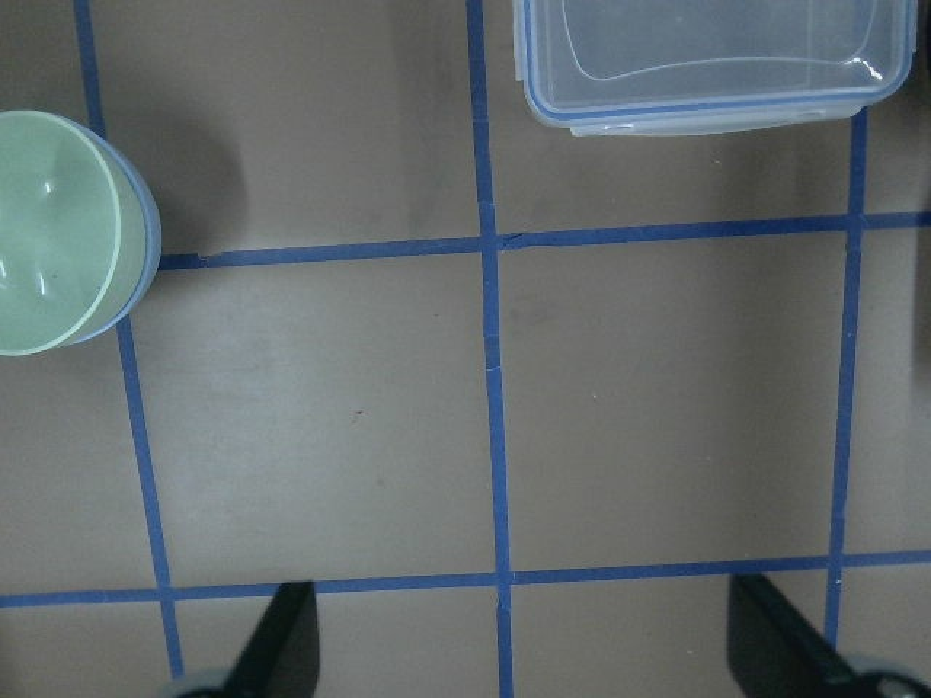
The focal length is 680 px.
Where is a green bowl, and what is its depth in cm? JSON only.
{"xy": [79, 226], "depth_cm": 43.2}
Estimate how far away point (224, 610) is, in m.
0.493
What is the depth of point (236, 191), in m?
0.436
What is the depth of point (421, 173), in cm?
43.3
